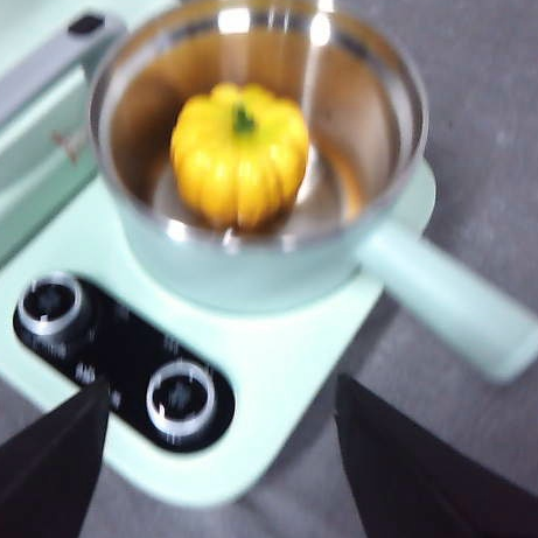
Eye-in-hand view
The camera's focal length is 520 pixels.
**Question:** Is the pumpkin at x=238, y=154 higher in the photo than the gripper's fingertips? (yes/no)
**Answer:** yes

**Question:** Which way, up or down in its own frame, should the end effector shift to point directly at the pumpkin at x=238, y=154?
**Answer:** up

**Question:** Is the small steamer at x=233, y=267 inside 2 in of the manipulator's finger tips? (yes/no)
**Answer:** no

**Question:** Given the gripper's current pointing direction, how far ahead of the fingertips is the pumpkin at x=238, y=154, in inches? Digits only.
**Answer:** 6.5

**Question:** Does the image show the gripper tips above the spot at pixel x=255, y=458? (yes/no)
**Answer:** yes

